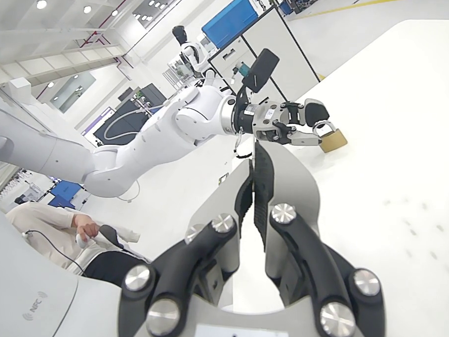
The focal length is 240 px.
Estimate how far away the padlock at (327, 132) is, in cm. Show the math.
Real size ≈ 5.5 cm
Edge pixels: (322, 121), (336, 148)
Apparent size = √((336 - 322)² + (148 - 121)²) = 30 px
Depth = focal length × real size / apparent size = 240 × 5.5 / 30 = 44.0 cm
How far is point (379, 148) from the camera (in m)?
0.363
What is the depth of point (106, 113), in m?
5.927
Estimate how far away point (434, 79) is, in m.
0.377
